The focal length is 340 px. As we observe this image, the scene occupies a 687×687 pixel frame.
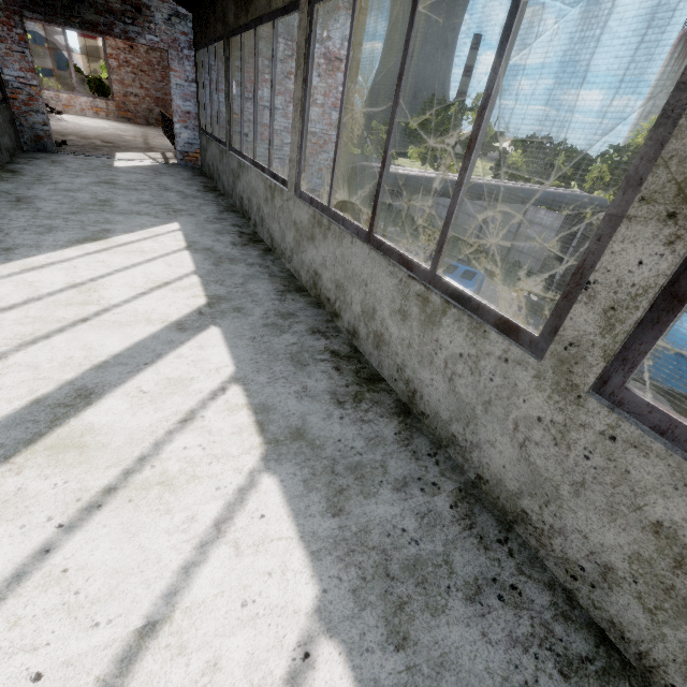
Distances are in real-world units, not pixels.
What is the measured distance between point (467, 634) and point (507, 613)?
20 centimetres

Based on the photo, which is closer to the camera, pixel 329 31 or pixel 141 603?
pixel 141 603

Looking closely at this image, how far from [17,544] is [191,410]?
33.6 inches

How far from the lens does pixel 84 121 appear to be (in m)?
12.9

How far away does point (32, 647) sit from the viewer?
107cm

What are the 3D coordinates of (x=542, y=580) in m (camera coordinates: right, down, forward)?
(0.86, 1.03, 1.49)

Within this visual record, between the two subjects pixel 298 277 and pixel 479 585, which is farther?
pixel 298 277

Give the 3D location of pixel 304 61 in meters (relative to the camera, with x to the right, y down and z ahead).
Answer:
(-0.34, -2.46, 3.00)

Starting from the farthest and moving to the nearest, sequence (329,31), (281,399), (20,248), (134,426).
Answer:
(329,31)
(20,248)
(281,399)
(134,426)

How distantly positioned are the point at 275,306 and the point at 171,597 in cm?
232

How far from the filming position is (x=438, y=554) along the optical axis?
1.51m

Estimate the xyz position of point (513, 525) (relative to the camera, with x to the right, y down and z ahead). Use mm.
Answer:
(831, 888, 1677)

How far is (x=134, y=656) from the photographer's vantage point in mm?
1092

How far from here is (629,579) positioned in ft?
4.12

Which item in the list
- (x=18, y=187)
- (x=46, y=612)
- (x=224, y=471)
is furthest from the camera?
(x=18, y=187)

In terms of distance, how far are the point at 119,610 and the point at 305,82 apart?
3789 mm

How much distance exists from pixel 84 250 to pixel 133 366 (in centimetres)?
218

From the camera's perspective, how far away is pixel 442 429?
2035mm

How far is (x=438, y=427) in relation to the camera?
2.07m

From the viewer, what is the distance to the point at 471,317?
174 cm

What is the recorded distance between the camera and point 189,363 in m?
2.32

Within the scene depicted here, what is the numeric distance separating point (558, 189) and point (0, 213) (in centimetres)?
1619

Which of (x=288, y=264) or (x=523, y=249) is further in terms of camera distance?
(x=523, y=249)
